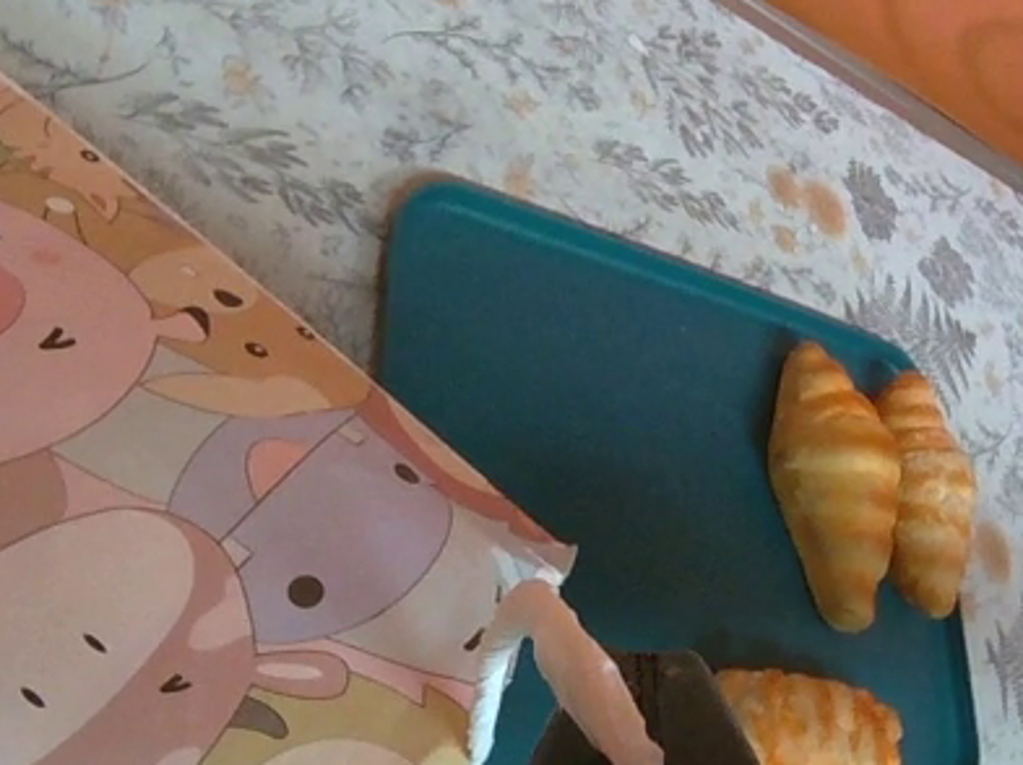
Question: Quick check: is the golden croissant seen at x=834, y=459 more than 6 inches wide? Return a boolean.
Answer: False

Question: relative to the golden croissant, is the teal tray seen at x=592, y=368 left or right in the picture?
Answer: Left.

